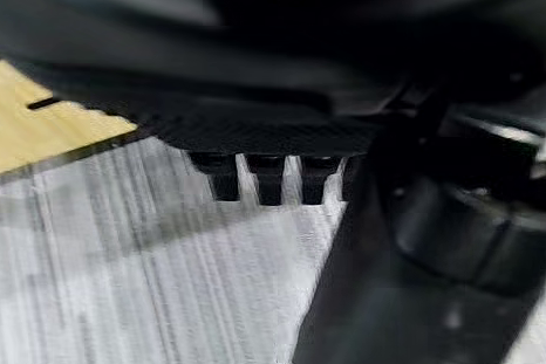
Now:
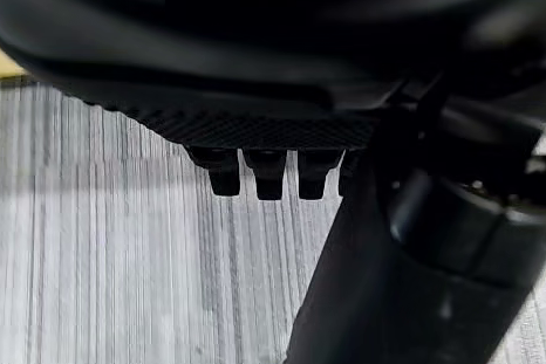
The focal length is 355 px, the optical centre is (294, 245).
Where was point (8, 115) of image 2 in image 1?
[94, 181]
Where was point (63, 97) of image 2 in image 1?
[140, 153]
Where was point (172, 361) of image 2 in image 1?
out of view
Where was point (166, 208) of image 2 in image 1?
[265, 234]
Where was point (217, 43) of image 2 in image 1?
on the gripper
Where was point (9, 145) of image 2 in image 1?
[101, 209]
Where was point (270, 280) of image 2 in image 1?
hidden
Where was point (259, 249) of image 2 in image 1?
hidden
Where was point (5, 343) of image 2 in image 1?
out of view
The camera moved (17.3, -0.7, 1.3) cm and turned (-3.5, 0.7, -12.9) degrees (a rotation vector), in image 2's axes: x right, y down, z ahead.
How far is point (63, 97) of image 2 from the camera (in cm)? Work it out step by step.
Match in image 1: (140, 153)
Lens distortion: small
Corrected for the turn = (140, 153) rotated by (3.5, -0.7, 12.9) degrees = (159, 95)
Shift in x = 159 - 63 = 96 px
Pixels from centre = 159 - 294 = -135 px
Depth = (focal length × move right - pixels from centre × move ahead) / shift = (355 × 17.3 - (-135) × 1.3) / 96 = (6141.5 - (-175.5)) / 96 = 6317 / 96 = 65.8 cm
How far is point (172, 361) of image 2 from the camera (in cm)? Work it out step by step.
Match in image 1: out of view, so can't triangulate
Depth by eye ≈ 57.0 cm
